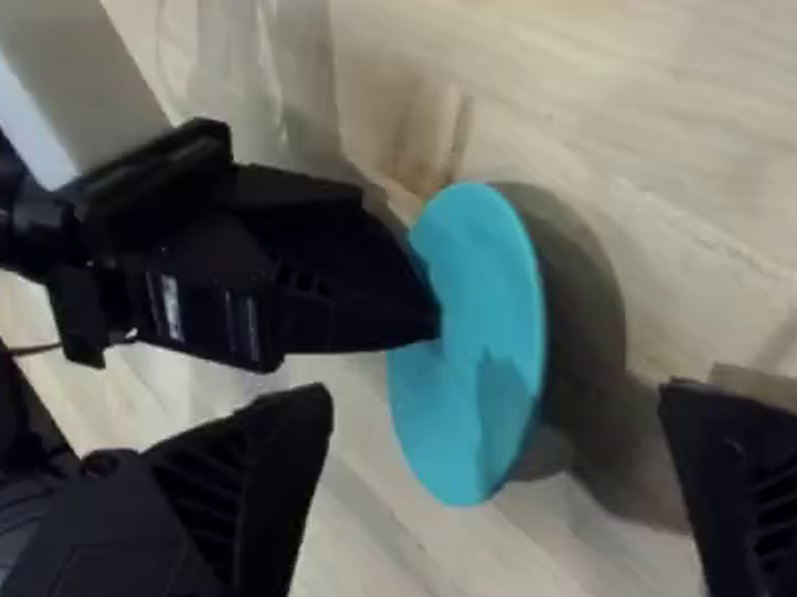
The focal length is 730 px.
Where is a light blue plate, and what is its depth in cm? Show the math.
Location: (466, 378)
Endpoints: (467, 184), (467, 504)
Size in the image = 504 - 184 = 320 px
True size: about 11.1 cm
Depth = focal length * true size / size in the image = 730 * 11.1 / 320 = 25.3 cm
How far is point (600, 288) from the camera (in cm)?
24.6
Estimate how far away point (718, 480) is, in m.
0.18
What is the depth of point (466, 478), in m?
0.26
